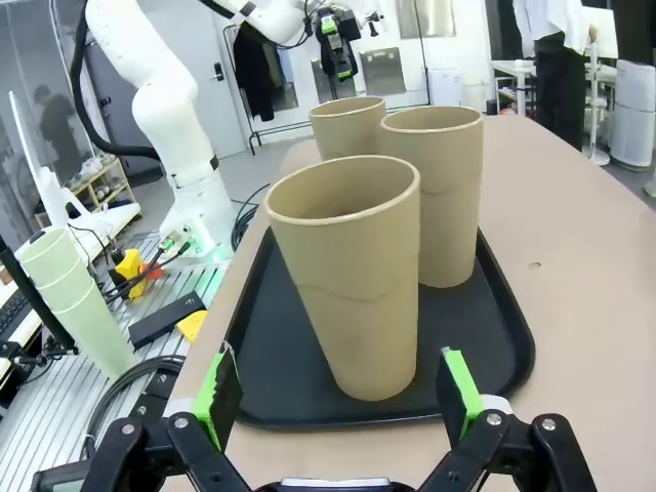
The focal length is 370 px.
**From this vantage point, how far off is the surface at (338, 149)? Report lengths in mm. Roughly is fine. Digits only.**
379

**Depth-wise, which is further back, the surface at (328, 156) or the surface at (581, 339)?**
surface at (328, 156)

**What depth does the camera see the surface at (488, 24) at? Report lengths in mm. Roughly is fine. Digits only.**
3268

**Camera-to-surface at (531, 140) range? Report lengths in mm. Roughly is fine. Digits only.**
641

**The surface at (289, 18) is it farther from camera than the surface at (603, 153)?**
No

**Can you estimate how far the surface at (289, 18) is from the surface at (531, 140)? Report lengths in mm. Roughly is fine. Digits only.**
572

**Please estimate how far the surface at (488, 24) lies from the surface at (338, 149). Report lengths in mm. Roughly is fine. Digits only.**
4134

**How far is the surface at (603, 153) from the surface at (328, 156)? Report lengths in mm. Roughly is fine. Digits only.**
3101

